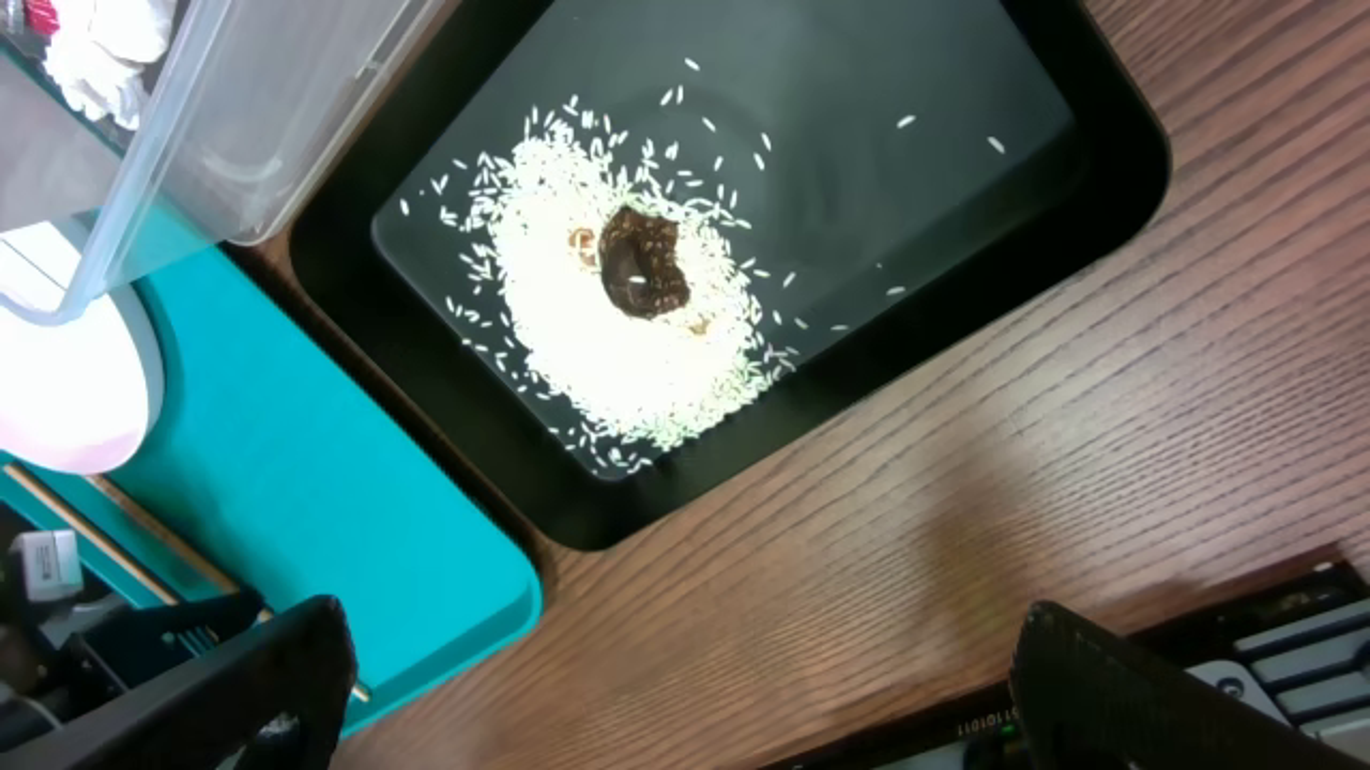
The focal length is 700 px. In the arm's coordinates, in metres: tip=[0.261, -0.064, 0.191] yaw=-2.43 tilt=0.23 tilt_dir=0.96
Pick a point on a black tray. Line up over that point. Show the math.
Black tray: pixel (987, 242)
Going straight down, the gripper lands at: (797, 239)
Error right in the image ≈ 0.068 m
Error up in the image ≈ 0.004 m
Image right, in the arm's axes = (cos(yaw), sin(yaw)) = (cos(-2.43), sin(-2.43)) = (-0.757, -0.653)
Image up, in the arm's axes = (-sin(yaw), cos(yaw)) = (0.653, -0.757)
Move = error right × image right + error up × image up = 0.068 × (-0.757, -0.653) + 0.004 × (0.653, -0.757) = (-0.049, -0.047) m
New position = tip + move = (0.261, -0.064) + (-0.049, -0.047) = (0.212, -0.111) m
Distance to move = √((-0.049)² + (-0.047)²) = 0.068 m
Lined up before moving (within 0.02 m)? 0.068 ≥ 0.02, so no
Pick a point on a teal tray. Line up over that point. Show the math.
Teal tray: pixel (279, 469)
Going straight down, the gripper lands at: (797, 239)
Error right in the image ≈ -0.283 m
Error up in the image ≈ -0.155 m
Image right, in the arm's axes = (cos(yaw), sin(yaw)) = (cos(-2.43), sin(-2.43)) = (-0.757, -0.653)
Image up, in the arm's axes = (-sin(yaw), cos(yaw)) = (0.653, -0.757)
Move = error right × image right + error up × image up = -0.283 × (-0.757, -0.653) + (-0.155) × (0.653, -0.757) = (0.113, 0.302) m
New position = tip + move = (0.261, -0.064) + (0.113, 0.302) = (0.374, 0.238) m
Distance to move = √(0.113² + 0.302²) = 0.322 m
Lined up before moving (within 0.02 m)? 0.322 ≥ 0.02, so no
